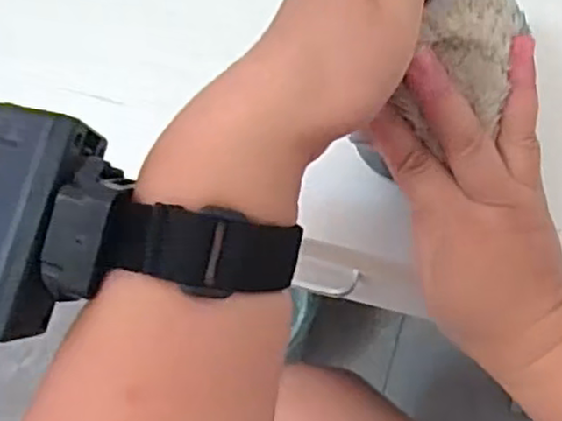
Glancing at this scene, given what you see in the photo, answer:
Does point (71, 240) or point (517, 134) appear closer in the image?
point (71, 240)

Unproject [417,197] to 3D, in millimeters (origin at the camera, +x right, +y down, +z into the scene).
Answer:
(60, -6, 294)

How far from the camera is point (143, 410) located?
21.6 cm

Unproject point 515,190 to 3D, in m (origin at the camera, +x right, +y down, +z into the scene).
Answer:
(0.103, -0.009, 0.288)

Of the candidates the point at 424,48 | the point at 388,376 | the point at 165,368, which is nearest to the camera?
the point at 165,368

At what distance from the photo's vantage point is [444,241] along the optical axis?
29.2 cm

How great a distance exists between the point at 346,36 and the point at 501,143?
10.7cm

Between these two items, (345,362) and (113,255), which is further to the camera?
(345,362)

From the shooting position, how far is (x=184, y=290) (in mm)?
222

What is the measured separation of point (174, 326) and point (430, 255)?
128mm

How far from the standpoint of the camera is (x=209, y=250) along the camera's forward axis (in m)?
0.222

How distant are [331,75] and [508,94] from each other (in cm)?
10.0

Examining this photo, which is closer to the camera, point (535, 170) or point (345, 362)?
point (535, 170)

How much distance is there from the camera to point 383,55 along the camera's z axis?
0.222 m

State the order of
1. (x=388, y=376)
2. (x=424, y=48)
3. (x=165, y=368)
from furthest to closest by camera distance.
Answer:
(x=388, y=376) → (x=424, y=48) → (x=165, y=368)

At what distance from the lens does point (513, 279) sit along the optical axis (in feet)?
0.939

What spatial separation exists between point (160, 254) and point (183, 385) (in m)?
0.041

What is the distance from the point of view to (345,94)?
0.224 m

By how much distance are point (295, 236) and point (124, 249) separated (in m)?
0.061

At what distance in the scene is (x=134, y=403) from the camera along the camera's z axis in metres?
0.216

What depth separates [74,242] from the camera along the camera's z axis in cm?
22.3

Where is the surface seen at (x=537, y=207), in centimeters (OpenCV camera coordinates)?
(11.6, -0.1, 29.5)
